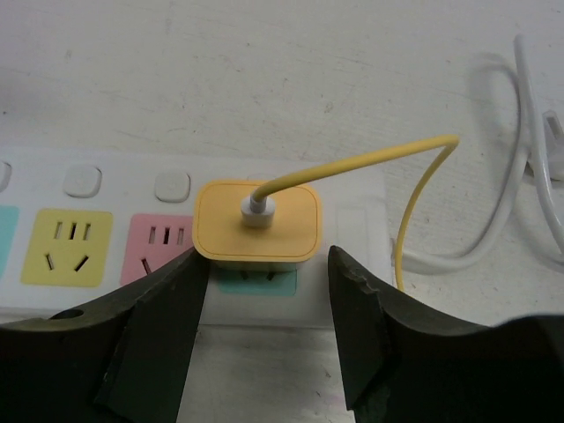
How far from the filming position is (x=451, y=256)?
190 mm

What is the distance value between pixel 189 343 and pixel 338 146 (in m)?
0.137

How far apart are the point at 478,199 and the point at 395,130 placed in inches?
2.49

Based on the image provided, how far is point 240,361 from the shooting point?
0.168m

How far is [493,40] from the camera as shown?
9.32 inches

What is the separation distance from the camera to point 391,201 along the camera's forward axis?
0.647 ft

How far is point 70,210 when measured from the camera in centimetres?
15.4

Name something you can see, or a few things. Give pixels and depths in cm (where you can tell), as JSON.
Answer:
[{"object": "white power strip", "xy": [124, 172], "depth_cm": 16.2}, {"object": "square yellow plastic plug", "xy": [257, 231], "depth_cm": 11.2}, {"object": "yellow cable", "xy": [370, 158]}]

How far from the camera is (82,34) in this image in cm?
21.9

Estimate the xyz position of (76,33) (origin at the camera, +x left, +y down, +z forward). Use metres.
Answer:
(0.132, -0.117, 0.219)

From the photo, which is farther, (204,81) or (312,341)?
(204,81)

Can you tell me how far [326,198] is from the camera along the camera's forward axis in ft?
0.533

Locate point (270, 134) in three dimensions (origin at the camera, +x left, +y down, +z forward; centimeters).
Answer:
(0.7, -4.9, 20.5)

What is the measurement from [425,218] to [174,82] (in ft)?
0.560

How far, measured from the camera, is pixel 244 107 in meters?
0.210

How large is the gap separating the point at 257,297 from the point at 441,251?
109 millimetres

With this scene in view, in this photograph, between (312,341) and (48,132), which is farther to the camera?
(48,132)
